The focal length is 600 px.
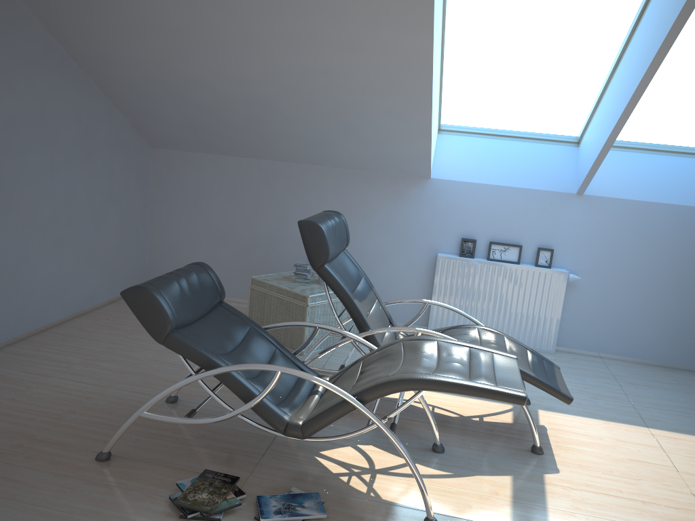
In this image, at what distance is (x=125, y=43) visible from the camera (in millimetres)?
4487

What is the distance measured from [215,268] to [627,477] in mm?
4271

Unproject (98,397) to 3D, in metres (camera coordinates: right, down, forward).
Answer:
(-1.59, 0.88, 3.84)

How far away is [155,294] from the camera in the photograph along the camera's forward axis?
298cm

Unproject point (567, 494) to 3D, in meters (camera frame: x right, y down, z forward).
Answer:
(1.19, 1.27, 3.26)

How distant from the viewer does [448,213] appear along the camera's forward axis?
5747mm

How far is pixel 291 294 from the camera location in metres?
5.01

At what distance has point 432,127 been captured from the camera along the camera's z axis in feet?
16.3

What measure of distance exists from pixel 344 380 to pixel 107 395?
5.33ft

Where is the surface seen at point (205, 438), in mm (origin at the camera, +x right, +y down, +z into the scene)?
(-815, 1026, 3468)

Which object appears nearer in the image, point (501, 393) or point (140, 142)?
point (501, 393)

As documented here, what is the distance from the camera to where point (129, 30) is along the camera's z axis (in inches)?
170

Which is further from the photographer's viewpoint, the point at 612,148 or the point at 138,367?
the point at 612,148

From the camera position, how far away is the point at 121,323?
17.3 feet

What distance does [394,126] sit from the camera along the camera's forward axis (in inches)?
194

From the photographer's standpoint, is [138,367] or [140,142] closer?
[138,367]

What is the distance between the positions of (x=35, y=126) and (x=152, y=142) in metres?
1.60

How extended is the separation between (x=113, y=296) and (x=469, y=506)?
13.7ft

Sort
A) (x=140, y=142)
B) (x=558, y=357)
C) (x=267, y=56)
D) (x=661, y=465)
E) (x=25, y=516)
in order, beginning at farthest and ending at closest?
(x=140, y=142)
(x=558, y=357)
(x=267, y=56)
(x=661, y=465)
(x=25, y=516)

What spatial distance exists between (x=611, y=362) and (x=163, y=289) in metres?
4.28

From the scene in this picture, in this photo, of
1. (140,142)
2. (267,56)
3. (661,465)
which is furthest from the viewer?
(140,142)

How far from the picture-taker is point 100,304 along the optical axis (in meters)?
5.69

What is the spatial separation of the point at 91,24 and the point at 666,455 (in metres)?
4.89
